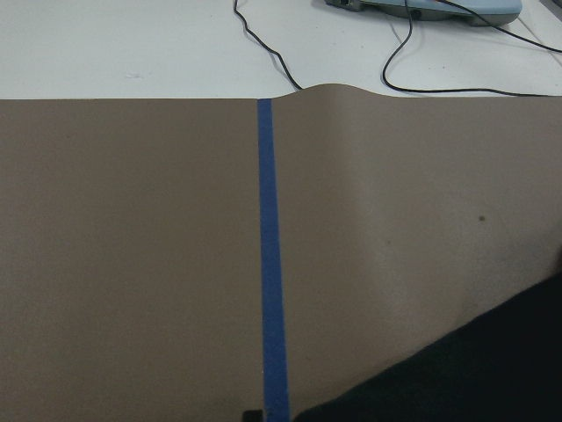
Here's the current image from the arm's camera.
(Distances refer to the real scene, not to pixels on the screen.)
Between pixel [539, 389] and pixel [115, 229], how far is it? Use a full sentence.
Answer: The real-world distance between pixel [115, 229] and pixel [539, 389] is approximately 21.3 cm.
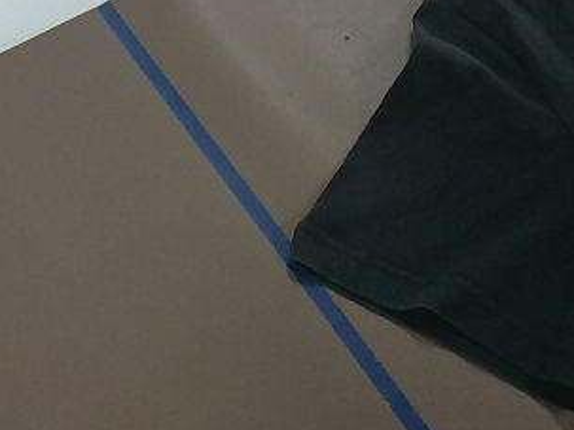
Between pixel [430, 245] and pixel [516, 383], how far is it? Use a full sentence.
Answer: The real-world distance between pixel [516, 383] and pixel [430, 245] is approximately 8.8 cm.
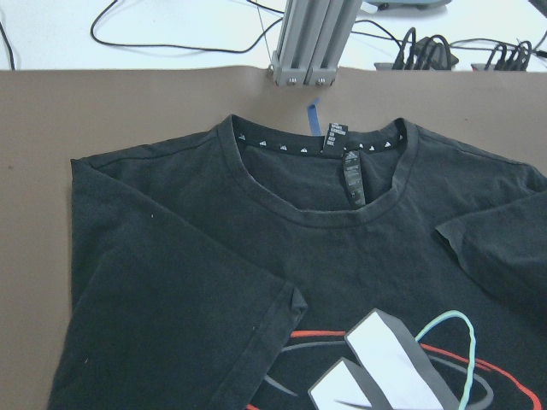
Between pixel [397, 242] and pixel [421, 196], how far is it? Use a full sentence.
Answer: The real-world distance between pixel [421, 196] and pixel [397, 242] is approximately 6.1 cm.
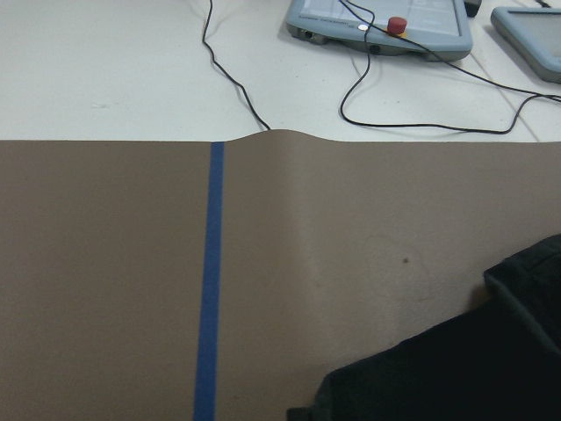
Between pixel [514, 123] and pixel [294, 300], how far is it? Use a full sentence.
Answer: The real-world distance between pixel [294, 300] and pixel [514, 123] is approximately 48.0 cm.
